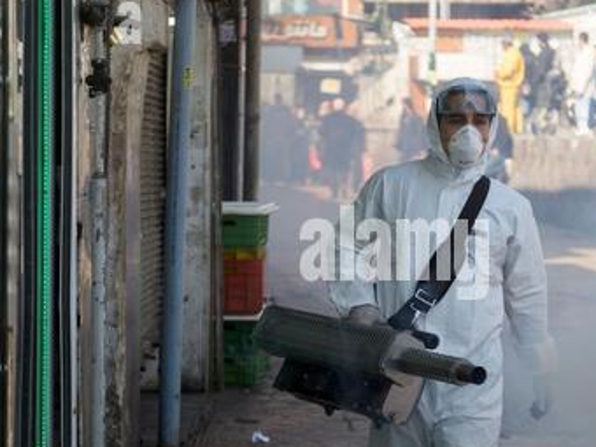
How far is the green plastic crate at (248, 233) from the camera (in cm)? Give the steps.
Edges: (221, 232), (268, 232)
Physical size ≈ 27.6 cm
Size in pixels = 268 - 221 = 47 px
Focal length ≈ 1630 px
Distance from the camera = focal length * physical size / size in pixels = 1630 * 27.6 / 47 = 957.2 cm
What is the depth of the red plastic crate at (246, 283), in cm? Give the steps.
Edges: (247, 251), (247, 315)
Physical size ≈ 38.6 cm
Size in pixels = 315 - 251 = 64 px
Distance from the camera = focal length * physical size / size in pixels = 1630 * 38.6 / 64 = 983.1 cm
